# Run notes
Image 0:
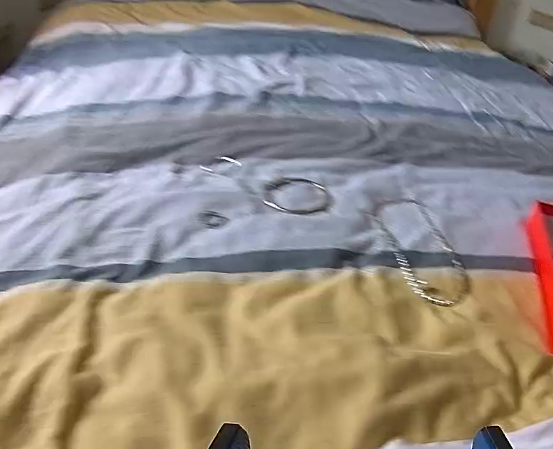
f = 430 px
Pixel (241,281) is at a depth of 36.7 cm.
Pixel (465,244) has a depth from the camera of 41.8 cm.
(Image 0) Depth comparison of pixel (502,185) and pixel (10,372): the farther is pixel (502,185).
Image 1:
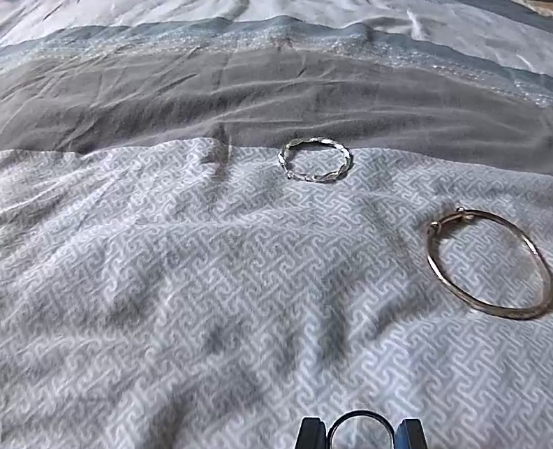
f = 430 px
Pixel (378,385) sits 14.0 cm from the camera.
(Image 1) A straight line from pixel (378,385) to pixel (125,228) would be 13.1 cm long.
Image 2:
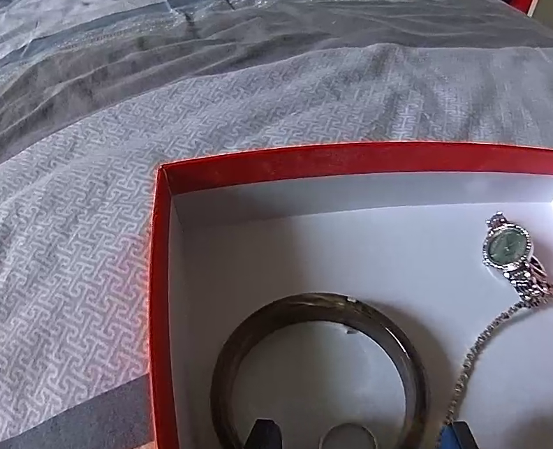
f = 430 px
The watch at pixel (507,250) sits 17.5 cm from the camera.
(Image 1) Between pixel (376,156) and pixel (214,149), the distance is 9.3 cm.
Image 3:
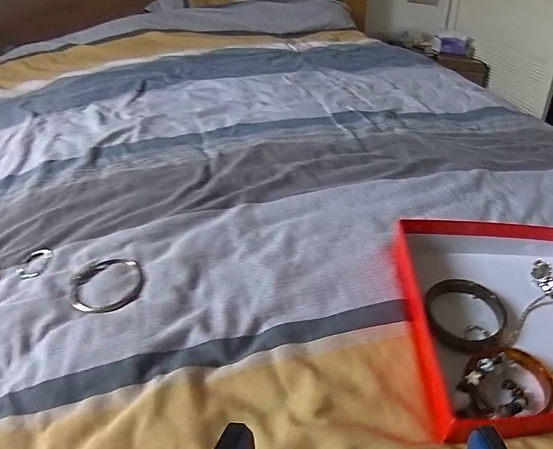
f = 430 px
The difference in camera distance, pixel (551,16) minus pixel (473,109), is 50.7 cm.
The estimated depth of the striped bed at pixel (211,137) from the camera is 65.9 cm.
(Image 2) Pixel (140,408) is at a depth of 13.6 cm.
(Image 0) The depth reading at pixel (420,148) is 60.3 cm.
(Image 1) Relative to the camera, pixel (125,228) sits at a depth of 19.3 cm.
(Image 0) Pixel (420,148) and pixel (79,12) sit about 139.1 cm from each other.
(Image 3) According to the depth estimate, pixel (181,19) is 142.7 cm from the camera.
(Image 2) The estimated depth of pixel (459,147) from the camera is 17.8 cm.
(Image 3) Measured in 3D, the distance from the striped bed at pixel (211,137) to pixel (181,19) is 102.2 cm.
